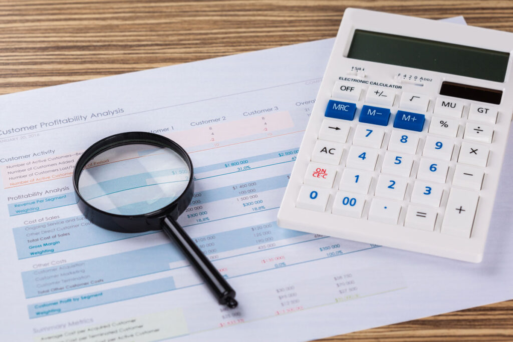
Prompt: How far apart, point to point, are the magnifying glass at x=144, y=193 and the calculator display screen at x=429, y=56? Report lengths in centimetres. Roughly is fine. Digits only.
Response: 19

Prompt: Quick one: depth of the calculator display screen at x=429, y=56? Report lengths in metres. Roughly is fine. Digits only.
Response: 0.51

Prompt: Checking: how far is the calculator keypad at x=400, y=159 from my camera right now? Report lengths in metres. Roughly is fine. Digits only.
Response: 0.46

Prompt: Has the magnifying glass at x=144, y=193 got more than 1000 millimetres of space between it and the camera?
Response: no

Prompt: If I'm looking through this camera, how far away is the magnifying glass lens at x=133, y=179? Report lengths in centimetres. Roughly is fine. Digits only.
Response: 46

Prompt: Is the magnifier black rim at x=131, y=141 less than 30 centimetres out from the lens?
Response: no

